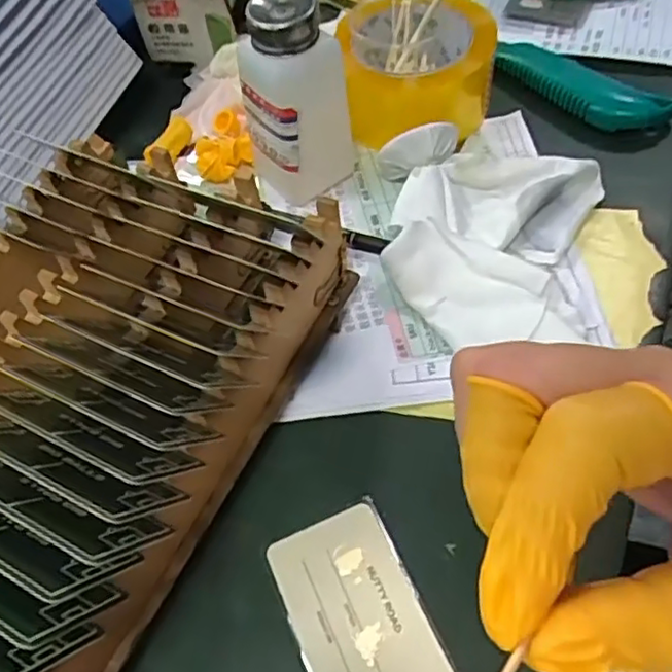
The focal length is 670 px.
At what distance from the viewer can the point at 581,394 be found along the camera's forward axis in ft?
0.51

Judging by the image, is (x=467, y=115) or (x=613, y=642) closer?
(x=613, y=642)

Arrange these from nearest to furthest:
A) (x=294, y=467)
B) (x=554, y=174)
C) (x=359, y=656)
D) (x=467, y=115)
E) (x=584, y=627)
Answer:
(x=584, y=627), (x=359, y=656), (x=294, y=467), (x=554, y=174), (x=467, y=115)

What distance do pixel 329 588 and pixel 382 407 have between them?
3.69 inches

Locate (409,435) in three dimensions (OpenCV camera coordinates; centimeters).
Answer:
(3.7, 5.0, 35.1)

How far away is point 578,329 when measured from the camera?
372 millimetres

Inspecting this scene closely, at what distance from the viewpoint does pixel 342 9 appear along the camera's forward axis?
0.54 metres

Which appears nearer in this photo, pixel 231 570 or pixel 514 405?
pixel 514 405

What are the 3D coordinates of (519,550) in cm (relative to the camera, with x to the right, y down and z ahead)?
(3.8, 4.5, 14.8)

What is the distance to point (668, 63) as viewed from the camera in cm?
47.9

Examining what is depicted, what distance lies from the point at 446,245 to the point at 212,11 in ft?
0.83

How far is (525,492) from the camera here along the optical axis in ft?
0.49

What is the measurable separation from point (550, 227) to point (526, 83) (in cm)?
13.6

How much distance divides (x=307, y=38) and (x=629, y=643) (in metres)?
0.32

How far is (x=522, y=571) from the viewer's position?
147 millimetres

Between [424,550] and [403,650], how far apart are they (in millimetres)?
43

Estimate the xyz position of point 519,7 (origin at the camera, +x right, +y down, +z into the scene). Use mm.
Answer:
(141, -253, 514)

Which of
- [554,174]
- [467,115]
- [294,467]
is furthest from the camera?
[467,115]

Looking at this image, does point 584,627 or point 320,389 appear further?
point 320,389

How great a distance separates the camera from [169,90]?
0.51 metres

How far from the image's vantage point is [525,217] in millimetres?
398

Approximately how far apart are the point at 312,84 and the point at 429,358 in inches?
6.80

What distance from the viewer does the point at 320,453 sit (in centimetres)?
34.7
